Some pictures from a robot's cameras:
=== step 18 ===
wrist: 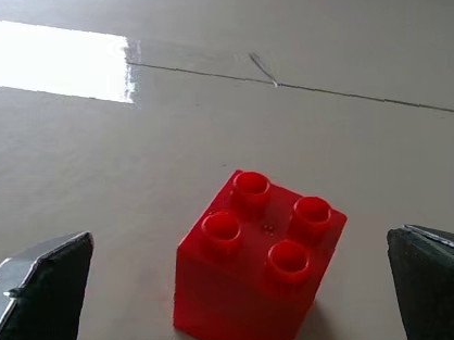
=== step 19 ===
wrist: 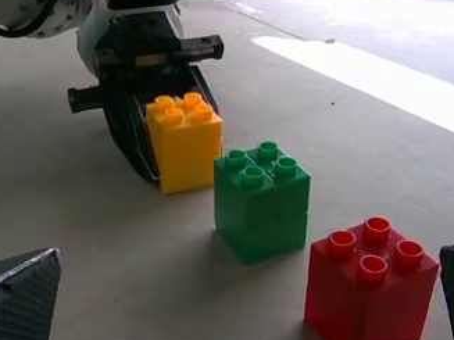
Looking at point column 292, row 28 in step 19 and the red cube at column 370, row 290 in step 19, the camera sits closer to the red cube at column 370, row 290 in step 19.
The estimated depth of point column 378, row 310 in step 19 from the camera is 17 cm.
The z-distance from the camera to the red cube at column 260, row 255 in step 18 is 10 cm.
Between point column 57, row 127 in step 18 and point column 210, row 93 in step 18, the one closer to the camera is point column 57, row 127 in step 18.
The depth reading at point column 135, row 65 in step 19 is 32 cm.
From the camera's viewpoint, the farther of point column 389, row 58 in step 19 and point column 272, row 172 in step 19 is point column 389, row 58 in step 19.
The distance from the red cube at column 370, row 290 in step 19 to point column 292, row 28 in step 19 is 37 cm.
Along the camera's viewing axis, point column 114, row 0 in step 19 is 29 cm out.
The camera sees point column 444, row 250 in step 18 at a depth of 8 cm.
